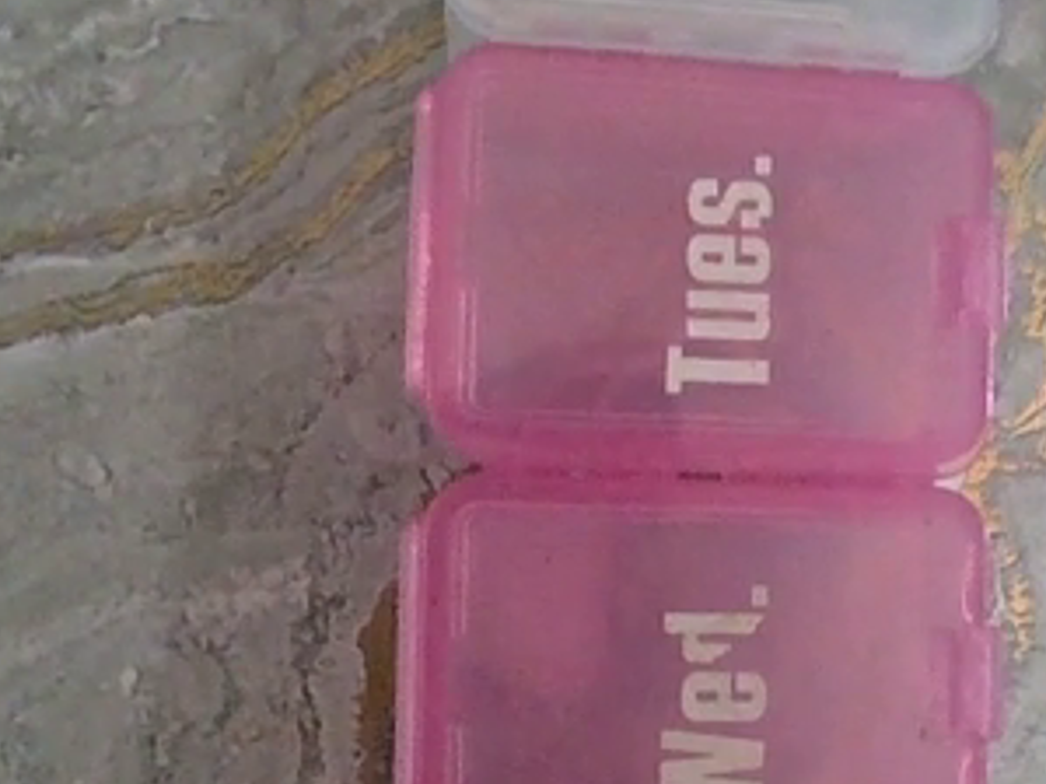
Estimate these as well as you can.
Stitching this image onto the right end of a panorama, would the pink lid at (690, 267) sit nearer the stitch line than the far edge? No.
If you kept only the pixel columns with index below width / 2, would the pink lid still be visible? No.
